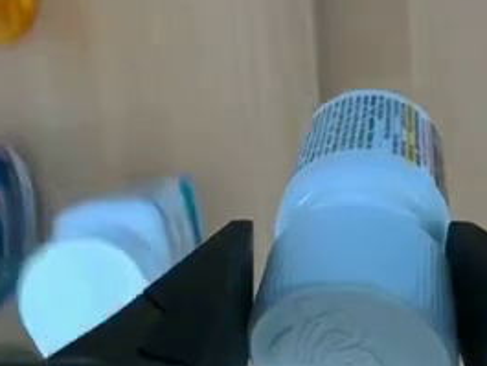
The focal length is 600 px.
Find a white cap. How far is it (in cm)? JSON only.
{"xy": [353, 344], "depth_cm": 8.7}
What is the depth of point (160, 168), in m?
0.252
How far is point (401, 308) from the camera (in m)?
0.083
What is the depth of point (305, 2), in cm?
24.4
